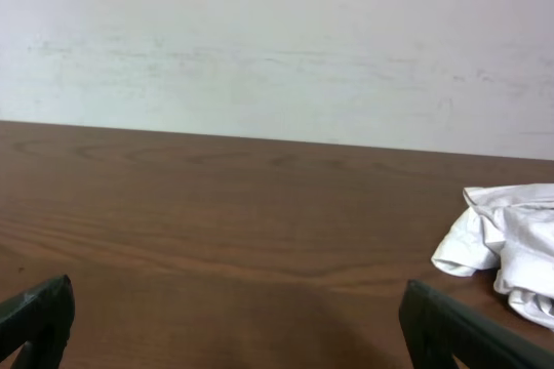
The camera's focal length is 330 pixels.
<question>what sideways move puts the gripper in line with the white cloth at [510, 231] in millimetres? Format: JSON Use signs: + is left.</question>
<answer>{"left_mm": -266}</answer>
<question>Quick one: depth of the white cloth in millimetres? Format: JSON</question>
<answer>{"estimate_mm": 323}</answer>
